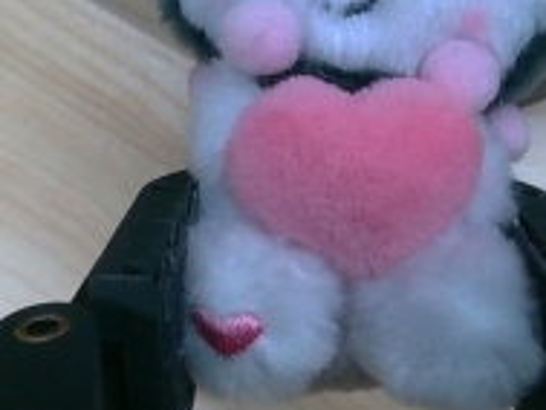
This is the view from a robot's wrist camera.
Give the depth of the spot at [521, 70] relative to the camera. Reply in plain English. About 0.078 m.
What is the Euclidean distance between the spot at [478, 232] and the spot at [382, 76]? Reply in plain English. Roughly 0.023 m.
Say the depth of the spot at [73, 405]. Reply in plain English. Somewhere near 0.058 m.
Quick one: depth of the spot at [460, 160]? Reply in plain English. Roughly 0.070 m from the viewpoint.
